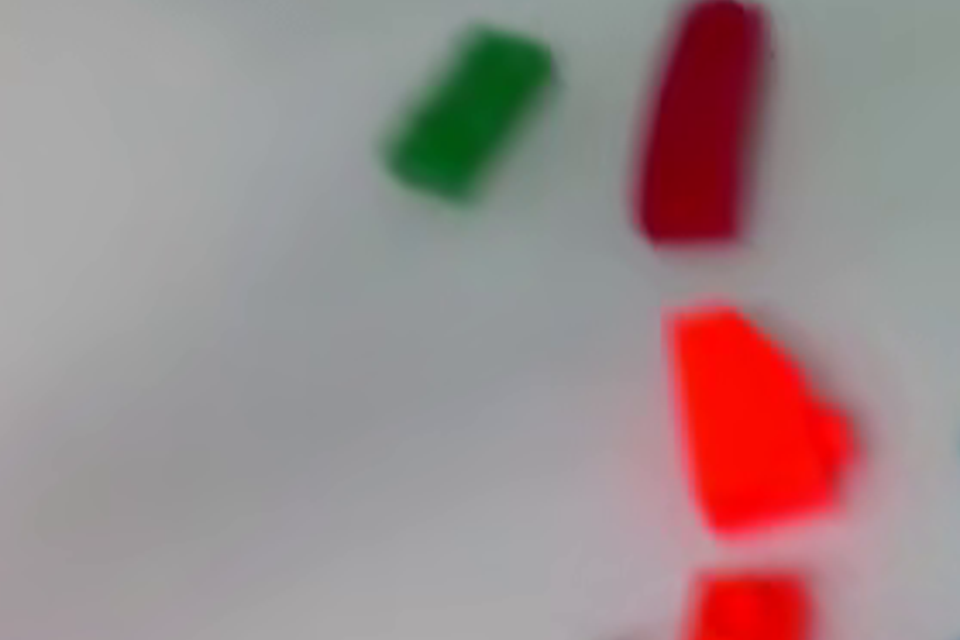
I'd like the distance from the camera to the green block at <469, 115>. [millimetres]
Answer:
360 millimetres, roughly.
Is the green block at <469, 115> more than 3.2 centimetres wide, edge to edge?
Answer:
no
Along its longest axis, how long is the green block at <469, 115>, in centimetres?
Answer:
I'd guess 3.3 centimetres.
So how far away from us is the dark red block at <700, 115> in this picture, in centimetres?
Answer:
Approximately 34.4 centimetres.
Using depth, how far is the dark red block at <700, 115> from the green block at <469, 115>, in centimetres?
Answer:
They're about 4.3 centimetres apart.
